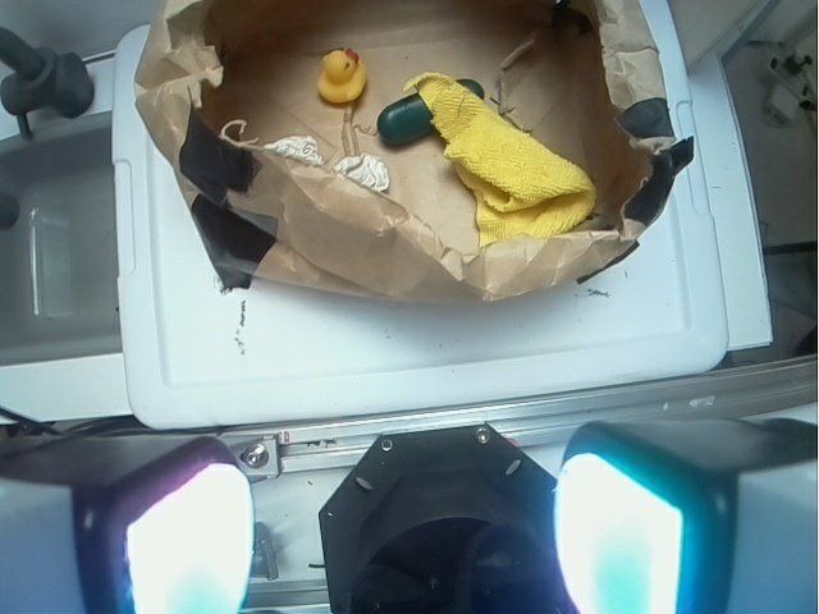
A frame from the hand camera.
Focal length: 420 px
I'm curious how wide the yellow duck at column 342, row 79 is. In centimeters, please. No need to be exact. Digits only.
3
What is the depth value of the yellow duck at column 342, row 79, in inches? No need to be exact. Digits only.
10
